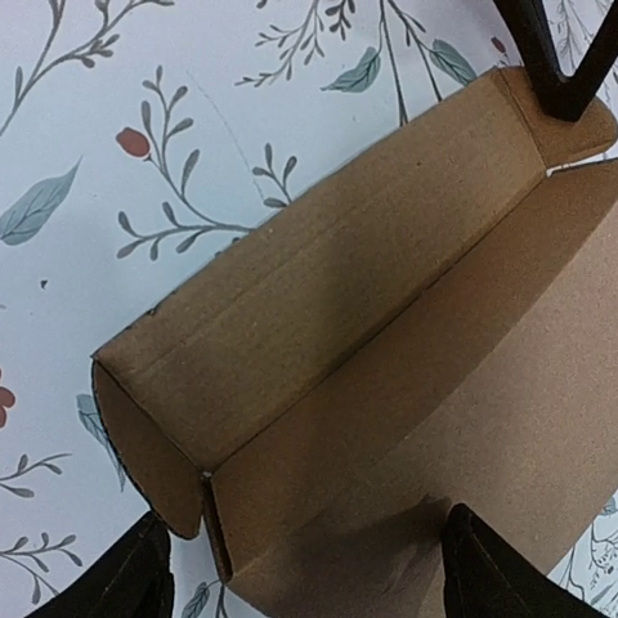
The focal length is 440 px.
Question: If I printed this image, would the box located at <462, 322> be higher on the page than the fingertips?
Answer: yes

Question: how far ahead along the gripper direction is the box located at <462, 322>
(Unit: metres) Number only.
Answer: 0.036

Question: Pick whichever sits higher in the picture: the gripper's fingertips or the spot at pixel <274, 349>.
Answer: the spot at pixel <274, 349>

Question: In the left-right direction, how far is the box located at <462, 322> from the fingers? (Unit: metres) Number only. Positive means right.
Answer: +0.042

